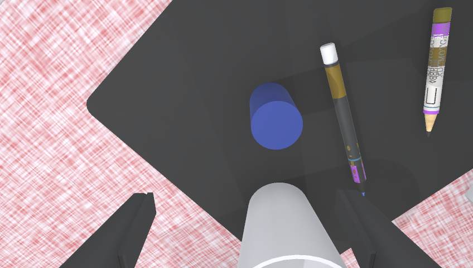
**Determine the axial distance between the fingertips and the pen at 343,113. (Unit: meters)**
About 0.134 m

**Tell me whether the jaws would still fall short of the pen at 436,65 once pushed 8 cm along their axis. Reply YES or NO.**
YES

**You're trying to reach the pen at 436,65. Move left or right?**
Right

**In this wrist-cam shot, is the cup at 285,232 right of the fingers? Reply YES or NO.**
YES

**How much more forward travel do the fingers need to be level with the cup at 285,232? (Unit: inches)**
About 2.5 in

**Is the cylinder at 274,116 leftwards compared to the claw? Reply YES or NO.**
NO

